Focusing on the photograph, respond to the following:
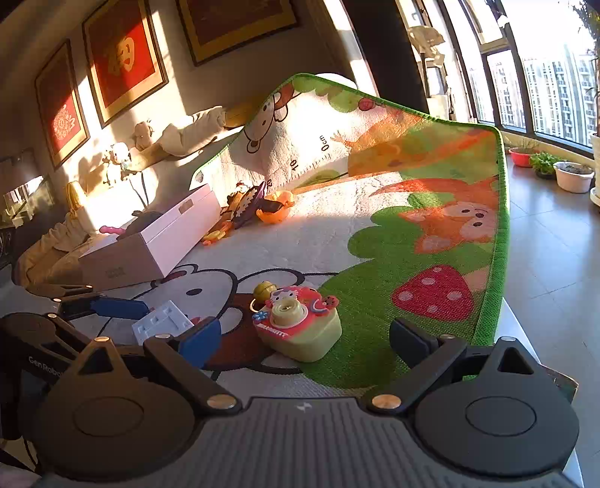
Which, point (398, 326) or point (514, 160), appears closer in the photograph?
point (398, 326)

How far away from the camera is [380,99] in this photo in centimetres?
59.9

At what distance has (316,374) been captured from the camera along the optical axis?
0.146 metres

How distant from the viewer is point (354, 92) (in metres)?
0.631

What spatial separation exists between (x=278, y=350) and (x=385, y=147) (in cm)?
54.5

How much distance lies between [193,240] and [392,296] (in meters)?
0.309

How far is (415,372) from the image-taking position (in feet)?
0.220

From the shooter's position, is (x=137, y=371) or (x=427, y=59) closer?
(x=137, y=371)

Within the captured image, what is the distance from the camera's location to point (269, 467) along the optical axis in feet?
0.118

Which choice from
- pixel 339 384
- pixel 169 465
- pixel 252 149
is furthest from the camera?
pixel 252 149

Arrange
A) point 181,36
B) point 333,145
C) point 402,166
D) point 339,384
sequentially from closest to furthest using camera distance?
point 339,384
point 402,166
point 333,145
point 181,36

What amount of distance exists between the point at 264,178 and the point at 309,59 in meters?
0.977

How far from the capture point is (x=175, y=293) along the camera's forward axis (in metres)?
0.285

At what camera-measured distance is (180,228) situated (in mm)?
368

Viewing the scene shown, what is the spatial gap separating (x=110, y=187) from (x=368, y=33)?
1896mm

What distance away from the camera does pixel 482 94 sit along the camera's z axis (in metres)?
2.541

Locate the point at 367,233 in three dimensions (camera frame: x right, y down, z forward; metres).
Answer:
(0.064, -0.020, 0.283)

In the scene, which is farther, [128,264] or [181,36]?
[181,36]

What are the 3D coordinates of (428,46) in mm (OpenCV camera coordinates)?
(715, -1196, 1179)

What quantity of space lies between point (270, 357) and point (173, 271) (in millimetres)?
239

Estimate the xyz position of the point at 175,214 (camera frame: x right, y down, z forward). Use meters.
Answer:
(-0.182, -0.054, 0.363)

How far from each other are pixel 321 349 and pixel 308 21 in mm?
1675

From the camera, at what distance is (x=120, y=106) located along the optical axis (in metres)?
1.473
